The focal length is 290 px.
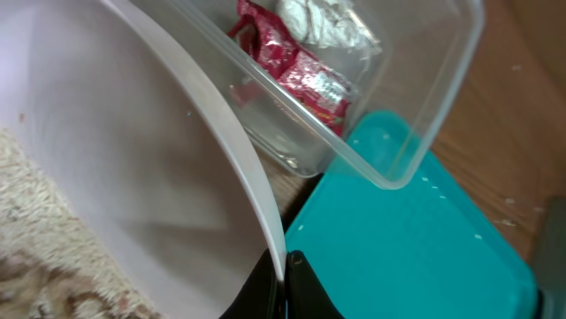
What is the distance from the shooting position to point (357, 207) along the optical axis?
0.301 m

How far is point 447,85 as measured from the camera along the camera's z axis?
21.7 cm

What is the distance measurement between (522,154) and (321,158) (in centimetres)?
39.2

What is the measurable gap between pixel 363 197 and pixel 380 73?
5.39 inches

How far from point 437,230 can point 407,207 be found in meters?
0.061

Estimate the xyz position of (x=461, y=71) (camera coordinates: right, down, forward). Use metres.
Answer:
(0.137, -0.068, 0.219)

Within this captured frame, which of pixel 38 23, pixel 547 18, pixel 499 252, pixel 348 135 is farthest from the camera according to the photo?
pixel 547 18

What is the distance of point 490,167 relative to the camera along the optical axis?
0.415 m

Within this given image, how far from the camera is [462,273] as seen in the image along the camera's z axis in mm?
375

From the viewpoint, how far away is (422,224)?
0.343 m

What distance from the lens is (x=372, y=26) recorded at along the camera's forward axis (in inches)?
11.88

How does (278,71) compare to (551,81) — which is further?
(551,81)

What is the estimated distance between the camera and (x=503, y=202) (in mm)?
429

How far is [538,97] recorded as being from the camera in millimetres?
481

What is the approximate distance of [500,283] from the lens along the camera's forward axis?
413 millimetres

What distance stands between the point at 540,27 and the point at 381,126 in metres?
0.369

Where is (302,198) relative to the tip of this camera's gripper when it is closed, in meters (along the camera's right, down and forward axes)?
(0.019, 0.002, 0.180)

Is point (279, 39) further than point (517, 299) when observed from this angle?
No

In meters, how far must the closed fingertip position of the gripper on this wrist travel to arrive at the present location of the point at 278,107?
0.187

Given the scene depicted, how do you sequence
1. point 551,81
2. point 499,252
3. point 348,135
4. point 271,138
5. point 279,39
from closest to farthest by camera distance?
point 279,39
point 271,138
point 348,135
point 499,252
point 551,81

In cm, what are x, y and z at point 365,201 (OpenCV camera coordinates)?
(8.7, 4.4, 30.6)

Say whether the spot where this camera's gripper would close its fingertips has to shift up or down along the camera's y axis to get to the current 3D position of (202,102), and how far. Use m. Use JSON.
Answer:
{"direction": "up", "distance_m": 0.048}

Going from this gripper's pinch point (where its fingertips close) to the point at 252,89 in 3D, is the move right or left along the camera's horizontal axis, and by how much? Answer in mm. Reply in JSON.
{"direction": "left", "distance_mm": 24}

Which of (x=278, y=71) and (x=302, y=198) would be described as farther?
(x=302, y=198)

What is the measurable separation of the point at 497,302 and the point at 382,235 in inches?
9.87

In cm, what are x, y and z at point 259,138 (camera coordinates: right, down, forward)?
(-2.1, -1.9, 25.2)

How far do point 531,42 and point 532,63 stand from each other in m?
0.033
